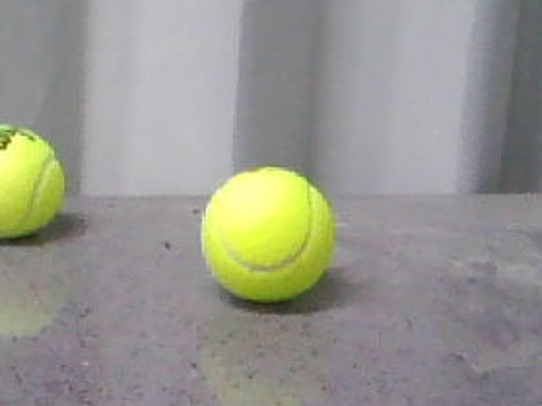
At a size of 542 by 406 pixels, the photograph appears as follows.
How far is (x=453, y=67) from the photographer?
26.74 inches

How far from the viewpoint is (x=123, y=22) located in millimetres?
657

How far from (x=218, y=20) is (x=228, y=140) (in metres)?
0.082

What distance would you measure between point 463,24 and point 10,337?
392 millimetres

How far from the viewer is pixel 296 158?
70.6 cm

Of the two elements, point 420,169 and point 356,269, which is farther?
point 420,169

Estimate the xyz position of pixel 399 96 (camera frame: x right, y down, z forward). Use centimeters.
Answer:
(8.8, -7.4, 68.9)

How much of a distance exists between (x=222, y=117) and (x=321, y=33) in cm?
9.1

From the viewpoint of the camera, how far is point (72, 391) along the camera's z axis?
377 mm

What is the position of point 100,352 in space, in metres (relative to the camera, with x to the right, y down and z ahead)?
(-0.075, 0.066, 0.413)

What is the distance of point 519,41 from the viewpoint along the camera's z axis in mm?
701

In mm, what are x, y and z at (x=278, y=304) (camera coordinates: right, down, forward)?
(4, 50, 478)

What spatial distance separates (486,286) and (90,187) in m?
0.309

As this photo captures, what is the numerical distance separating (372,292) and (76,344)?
0.160 metres

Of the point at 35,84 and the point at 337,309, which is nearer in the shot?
the point at 337,309

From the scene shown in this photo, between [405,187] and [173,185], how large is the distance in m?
0.166

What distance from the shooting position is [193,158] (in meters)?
0.679

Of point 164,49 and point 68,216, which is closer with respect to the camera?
point 68,216

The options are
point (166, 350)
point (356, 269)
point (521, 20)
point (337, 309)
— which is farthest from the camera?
point (521, 20)

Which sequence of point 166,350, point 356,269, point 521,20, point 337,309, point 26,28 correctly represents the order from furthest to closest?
point 521,20 → point 26,28 → point 356,269 → point 337,309 → point 166,350

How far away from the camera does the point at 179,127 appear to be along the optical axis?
67.4 cm

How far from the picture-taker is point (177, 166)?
68.3cm

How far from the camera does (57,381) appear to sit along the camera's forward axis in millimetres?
384
